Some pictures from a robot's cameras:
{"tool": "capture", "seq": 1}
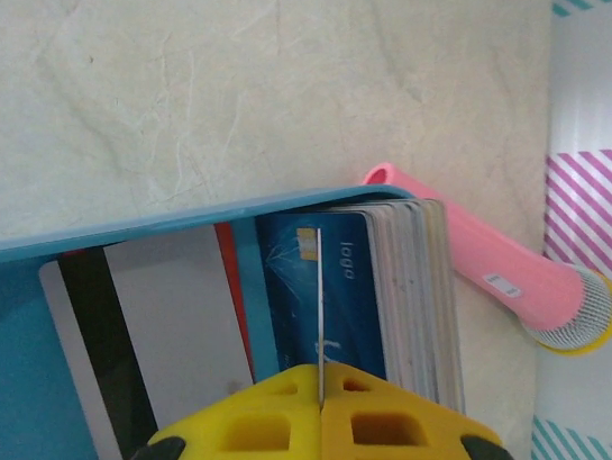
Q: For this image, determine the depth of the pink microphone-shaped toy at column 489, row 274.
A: About 8.3 inches.
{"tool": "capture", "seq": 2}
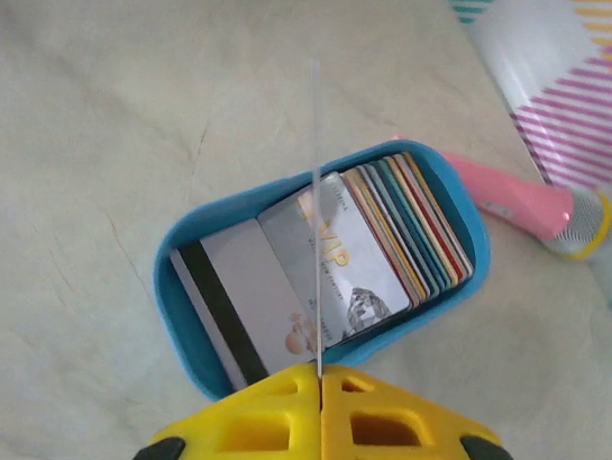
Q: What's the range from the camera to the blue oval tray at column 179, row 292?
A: About 9.0 inches.
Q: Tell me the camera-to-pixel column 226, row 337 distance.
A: About 9.1 inches.
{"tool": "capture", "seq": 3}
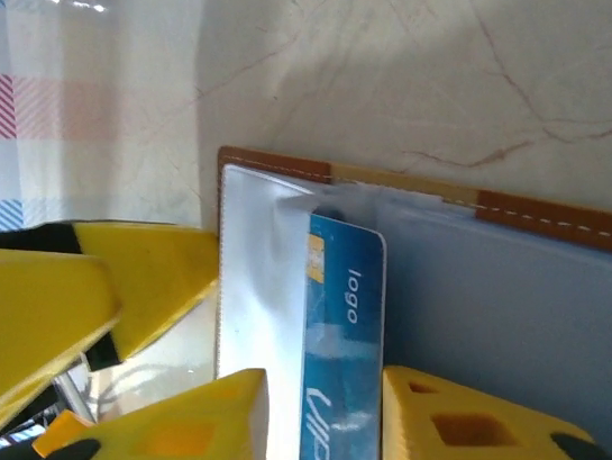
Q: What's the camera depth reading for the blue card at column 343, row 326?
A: About 3.7 inches.
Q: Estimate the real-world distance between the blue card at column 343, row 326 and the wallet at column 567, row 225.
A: About 1.8 inches.
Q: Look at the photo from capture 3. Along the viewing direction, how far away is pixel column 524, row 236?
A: About 3.1 inches.
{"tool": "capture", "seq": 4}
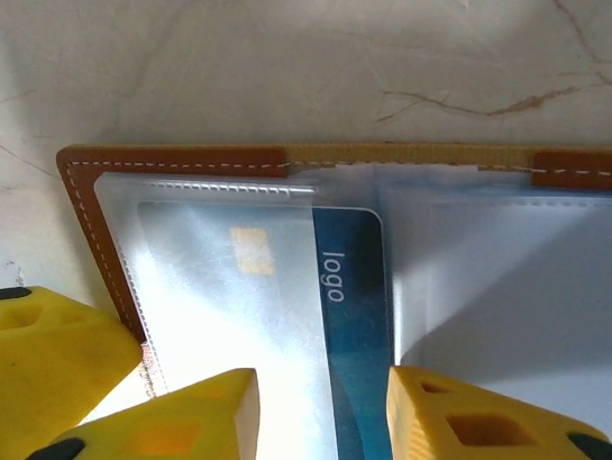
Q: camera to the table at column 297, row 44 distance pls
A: About 3.1 inches.
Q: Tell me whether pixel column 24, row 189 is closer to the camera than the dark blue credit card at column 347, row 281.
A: No.
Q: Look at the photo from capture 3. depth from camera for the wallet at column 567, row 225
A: About 2.9 inches.
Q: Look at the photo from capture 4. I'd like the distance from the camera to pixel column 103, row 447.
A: About 2.5 inches.
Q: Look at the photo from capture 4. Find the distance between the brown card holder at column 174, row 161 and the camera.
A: About 3.6 inches.
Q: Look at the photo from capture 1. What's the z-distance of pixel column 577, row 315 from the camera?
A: About 8.8 inches.
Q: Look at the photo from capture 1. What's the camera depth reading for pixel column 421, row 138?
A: About 8.6 inches.
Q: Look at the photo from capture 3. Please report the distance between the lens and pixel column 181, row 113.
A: About 7.5 inches.
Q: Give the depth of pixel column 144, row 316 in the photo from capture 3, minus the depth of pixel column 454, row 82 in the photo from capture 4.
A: 3.8 inches.
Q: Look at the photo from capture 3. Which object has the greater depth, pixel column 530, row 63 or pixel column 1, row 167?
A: Pixel column 1, row 167.
